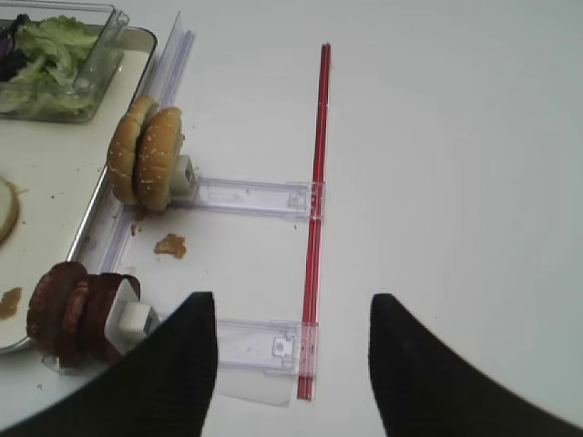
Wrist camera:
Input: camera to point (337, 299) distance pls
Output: approx. 13.8 inches
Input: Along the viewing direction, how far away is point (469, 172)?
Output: approx. 16.8 inches
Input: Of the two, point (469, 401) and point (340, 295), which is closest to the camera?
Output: point (469, 401)
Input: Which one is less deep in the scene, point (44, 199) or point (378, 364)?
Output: point (378, 364)
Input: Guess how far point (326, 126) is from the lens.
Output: approx. 18.0 inches
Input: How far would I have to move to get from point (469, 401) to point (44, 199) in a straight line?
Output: approx. 16.1 inches
